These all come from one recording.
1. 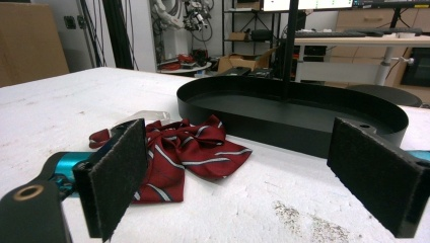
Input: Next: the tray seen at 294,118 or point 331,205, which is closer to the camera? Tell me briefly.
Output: Looks like point 331,205.
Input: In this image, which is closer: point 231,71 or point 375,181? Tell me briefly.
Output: Point 375,181 is nearer.
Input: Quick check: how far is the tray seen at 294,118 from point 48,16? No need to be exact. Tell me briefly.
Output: Best guess: 198cm.
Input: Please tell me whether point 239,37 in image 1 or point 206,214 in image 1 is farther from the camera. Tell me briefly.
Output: I think point 239,37 in image 1.
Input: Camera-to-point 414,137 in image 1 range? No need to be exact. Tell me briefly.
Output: Around 25cm.
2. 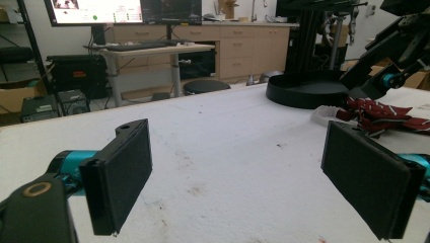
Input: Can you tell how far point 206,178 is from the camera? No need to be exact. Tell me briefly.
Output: It's 22cm away.
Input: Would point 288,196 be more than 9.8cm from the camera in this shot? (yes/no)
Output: yes
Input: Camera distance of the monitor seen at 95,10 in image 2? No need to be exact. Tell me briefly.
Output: Looks like 137cm.
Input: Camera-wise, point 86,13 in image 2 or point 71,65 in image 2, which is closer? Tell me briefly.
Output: That would be point 86,13 in image 2.
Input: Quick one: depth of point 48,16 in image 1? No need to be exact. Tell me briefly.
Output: Close to 159cm.
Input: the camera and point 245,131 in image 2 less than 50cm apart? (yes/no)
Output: yes
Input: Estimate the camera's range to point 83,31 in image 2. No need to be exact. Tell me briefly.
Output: Roughly 257cm.
